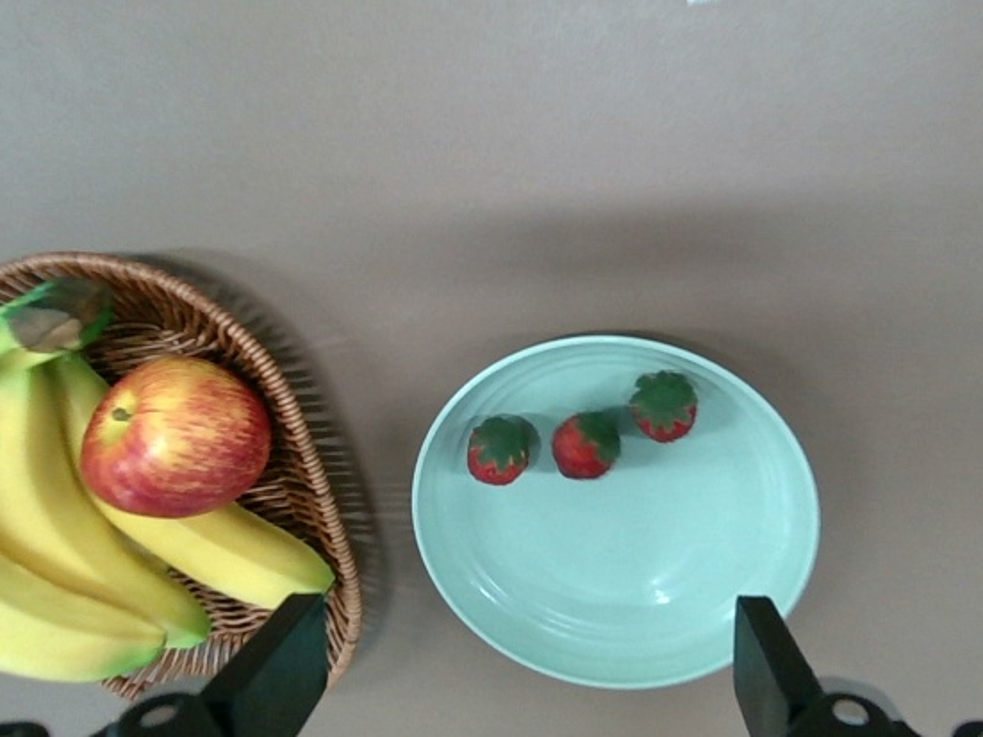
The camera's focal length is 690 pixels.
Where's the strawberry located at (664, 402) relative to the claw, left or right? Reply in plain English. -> I'm going with right.
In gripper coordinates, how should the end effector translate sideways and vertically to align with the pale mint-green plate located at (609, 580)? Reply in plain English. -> In gripper coordinates, pointing the fingers straight at the pale mint-green plate located at (609, 580) calls for a shift of 0.028m to the right and 0.081m down.
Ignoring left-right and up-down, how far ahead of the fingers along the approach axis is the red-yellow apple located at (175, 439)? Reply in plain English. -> Estimated 0.132m.
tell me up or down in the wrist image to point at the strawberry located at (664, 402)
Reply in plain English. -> It's up.
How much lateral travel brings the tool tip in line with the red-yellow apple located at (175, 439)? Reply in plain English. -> For the red-yellow apple located at (175, 439): 0.162m to the left.
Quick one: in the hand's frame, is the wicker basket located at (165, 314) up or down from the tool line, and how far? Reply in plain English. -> That's 0.063m up, gripper frame.
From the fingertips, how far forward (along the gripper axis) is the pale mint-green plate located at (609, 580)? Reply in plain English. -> About 0.203m, forward only.
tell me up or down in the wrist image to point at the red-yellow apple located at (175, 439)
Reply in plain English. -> Shift up, then it points at the red-yellow apple located at (175, 439).
